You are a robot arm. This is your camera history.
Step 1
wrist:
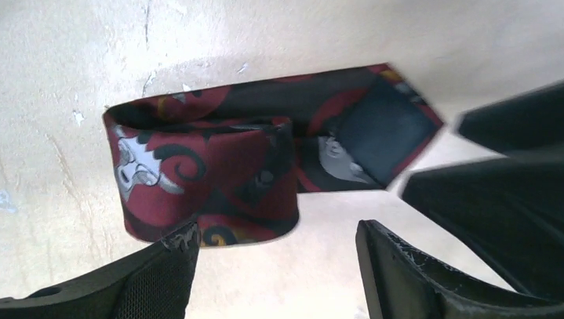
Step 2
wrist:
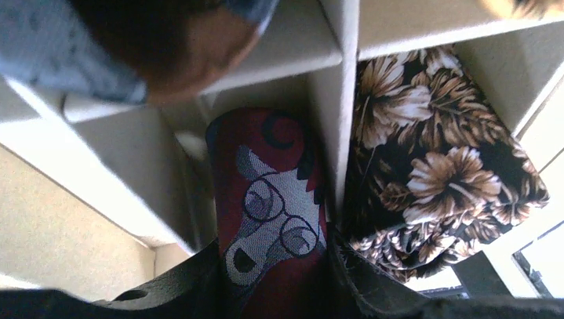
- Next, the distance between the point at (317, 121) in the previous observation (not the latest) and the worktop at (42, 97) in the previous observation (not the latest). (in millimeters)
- Approximately 168 mm
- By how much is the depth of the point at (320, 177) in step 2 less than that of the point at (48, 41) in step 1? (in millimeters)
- 91 mm
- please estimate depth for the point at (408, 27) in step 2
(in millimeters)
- Approximately 68 mm
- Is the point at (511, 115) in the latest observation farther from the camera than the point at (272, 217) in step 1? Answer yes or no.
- No
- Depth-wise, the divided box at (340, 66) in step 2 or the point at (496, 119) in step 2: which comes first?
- The divided box at (340, 66) in step 2
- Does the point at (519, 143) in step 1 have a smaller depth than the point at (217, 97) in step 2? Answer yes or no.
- No
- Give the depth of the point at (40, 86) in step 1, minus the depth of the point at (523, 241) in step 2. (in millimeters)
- 51 mm
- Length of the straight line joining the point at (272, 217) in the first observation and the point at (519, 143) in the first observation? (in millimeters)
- Approximately 126 mm
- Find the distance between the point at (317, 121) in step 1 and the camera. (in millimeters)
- Approximately 205 mm
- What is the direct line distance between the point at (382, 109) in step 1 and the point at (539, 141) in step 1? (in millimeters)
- Approximately 82 mm
